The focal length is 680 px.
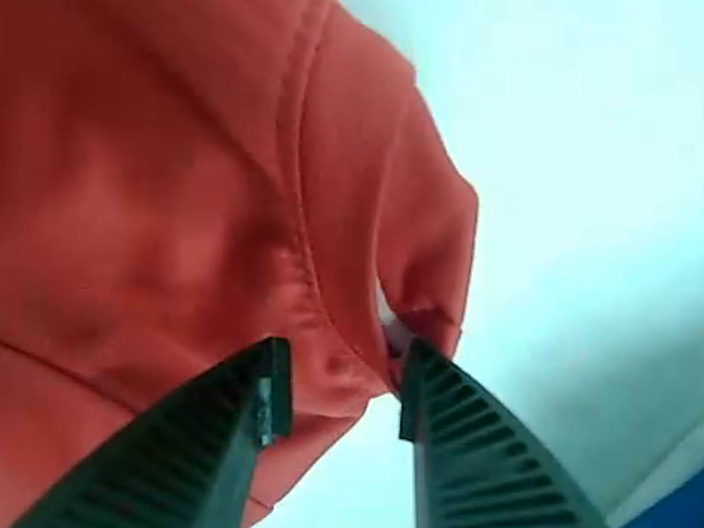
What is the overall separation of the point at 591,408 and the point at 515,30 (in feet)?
0.307

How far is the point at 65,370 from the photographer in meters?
0.157

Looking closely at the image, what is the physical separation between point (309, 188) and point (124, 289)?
0.048 m

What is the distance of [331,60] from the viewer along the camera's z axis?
129 mm

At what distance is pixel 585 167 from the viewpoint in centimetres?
14.7

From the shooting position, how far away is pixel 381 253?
0.143 meters

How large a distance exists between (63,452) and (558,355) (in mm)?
123

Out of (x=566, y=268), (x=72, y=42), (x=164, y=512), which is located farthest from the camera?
(x=566, y=268)

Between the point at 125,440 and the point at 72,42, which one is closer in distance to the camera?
the point at 125,440

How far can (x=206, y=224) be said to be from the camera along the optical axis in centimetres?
14.3

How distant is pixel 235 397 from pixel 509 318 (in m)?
0.074

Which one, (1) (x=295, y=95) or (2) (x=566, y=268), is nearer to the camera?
(1) (x=295, y=95)

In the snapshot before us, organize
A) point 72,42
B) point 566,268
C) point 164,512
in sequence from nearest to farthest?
point 164,512
point 72,42
point 566,268

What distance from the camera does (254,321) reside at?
0.150 m

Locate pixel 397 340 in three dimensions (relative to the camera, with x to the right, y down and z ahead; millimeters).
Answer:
(10, 17, 151)

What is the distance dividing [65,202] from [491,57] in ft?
0.301

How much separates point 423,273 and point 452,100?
0.120 feet

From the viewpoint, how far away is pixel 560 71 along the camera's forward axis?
139 mm

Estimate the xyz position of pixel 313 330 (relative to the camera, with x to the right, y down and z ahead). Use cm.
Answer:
(-0.9, 1.5, 15.1)

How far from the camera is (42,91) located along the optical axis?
13.2 centimetres

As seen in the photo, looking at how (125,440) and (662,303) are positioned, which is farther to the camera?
(662,303)

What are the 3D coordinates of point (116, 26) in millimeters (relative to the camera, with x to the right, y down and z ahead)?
(-45, -45, 127)

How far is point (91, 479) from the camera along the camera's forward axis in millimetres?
90
